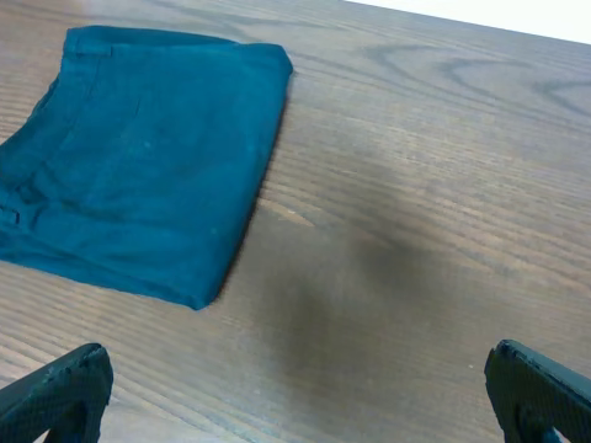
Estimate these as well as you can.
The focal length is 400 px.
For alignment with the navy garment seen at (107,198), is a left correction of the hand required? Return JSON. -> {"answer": true}
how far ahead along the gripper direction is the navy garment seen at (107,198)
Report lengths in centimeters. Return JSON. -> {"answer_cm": 23.9}
